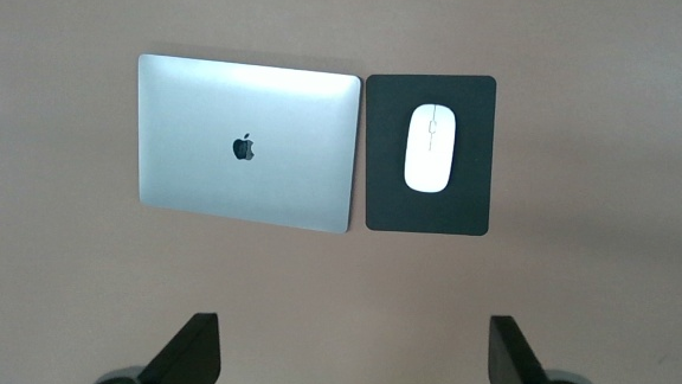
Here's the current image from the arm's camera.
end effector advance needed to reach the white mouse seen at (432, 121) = 41.9 centimeters
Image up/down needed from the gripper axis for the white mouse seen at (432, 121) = Up
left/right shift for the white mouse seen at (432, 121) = Right 7.2 centimeters
